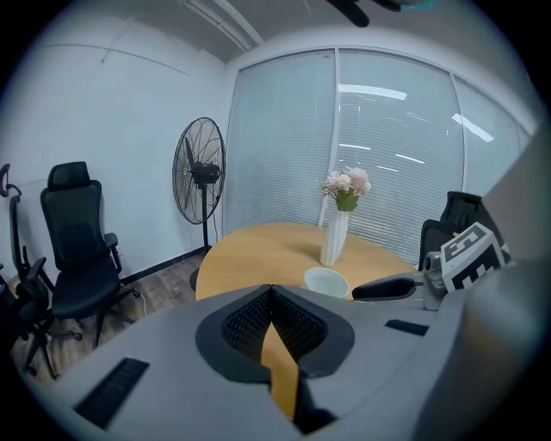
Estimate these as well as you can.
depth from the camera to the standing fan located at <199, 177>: 87.1 cm
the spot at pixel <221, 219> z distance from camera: 155.3 cm
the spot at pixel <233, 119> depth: 118.9 cm
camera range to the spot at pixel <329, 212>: 97.8 cm
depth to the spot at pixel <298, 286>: 34.7 cm
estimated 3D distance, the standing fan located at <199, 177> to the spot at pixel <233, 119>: 86.0 cm
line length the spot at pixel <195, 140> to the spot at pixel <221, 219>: 94.5 cm
